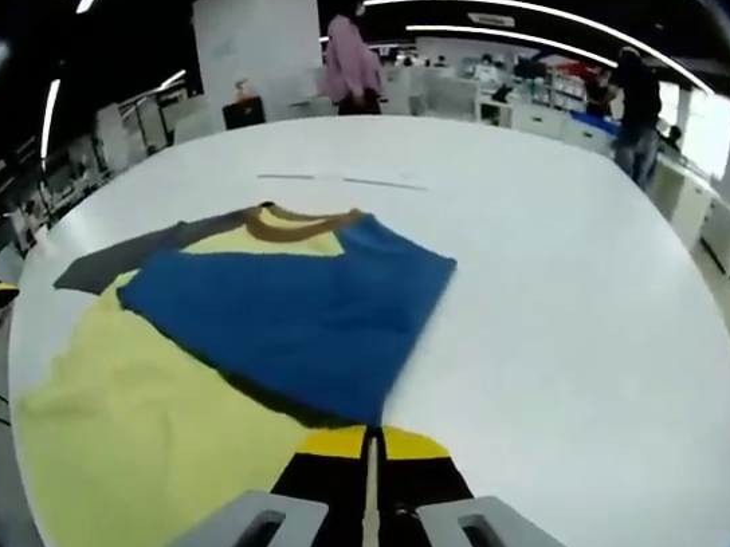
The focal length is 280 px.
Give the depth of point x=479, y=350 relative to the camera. That's 15.9 centimeters.
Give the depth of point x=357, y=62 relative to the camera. That's 140.9 centimeters.
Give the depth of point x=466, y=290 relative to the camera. That's 20.0 centimeters.
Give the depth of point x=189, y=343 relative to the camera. That's 17.2 centimeters.
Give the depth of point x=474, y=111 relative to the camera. That's 174.9 centimeters.
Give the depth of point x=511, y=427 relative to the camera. That's 11.9 centimeters.
